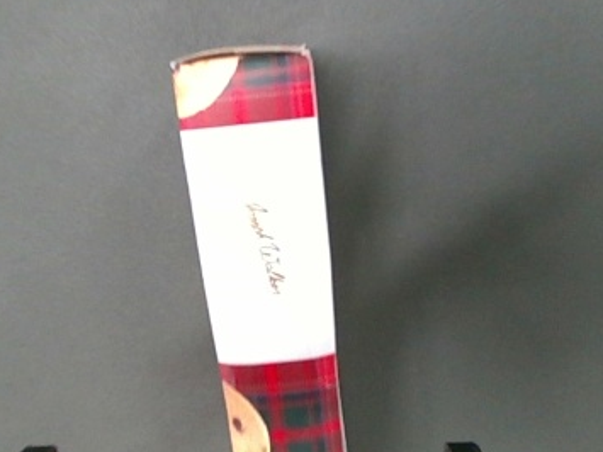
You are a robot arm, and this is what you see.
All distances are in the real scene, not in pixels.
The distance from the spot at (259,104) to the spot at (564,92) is 0.15 meters.
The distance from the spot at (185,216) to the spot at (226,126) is 0.10 meters.
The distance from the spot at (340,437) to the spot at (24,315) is 0.17 meters.
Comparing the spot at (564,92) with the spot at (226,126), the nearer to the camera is the spot at (226,126).
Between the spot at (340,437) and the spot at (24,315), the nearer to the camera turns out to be the spot at (340,437).
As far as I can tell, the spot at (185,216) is 0.29 meters from the camera.
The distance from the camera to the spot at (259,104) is 0.19 meters.
